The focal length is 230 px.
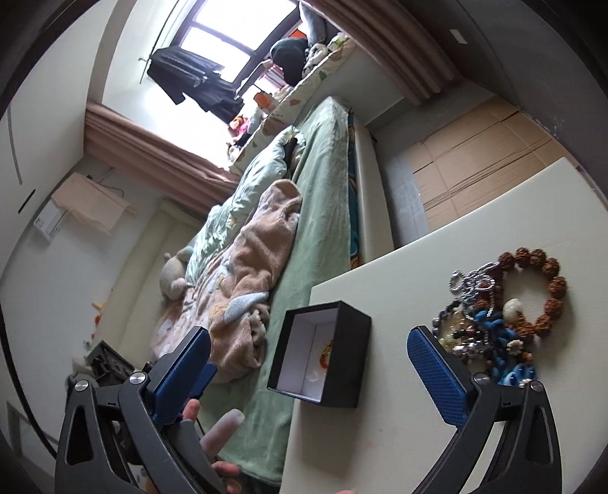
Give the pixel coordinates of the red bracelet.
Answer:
[326,351]

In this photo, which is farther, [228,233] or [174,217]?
[174,217]

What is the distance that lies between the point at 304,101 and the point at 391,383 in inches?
67.04

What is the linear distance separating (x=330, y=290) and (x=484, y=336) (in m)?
0.249

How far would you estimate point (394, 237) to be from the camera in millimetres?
927

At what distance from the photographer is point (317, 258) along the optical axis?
1.558ft

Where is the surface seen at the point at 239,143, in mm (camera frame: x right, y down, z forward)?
(-689, -1196, 2077)

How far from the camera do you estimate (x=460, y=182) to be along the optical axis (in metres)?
0.751

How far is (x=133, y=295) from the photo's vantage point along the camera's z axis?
1.745m

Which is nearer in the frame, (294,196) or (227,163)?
(294,196)

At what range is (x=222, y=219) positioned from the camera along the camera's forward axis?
1220 millimetres

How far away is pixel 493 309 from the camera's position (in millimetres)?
150

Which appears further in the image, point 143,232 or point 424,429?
point 143,232

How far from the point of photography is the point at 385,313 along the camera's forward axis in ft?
0.869

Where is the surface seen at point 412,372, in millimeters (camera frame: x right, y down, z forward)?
(105, 111, 201)

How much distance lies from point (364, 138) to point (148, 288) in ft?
7.140

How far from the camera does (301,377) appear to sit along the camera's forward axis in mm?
306

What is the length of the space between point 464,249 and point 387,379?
164 millimetres

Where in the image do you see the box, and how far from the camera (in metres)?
[353, 364], 0.237 metres
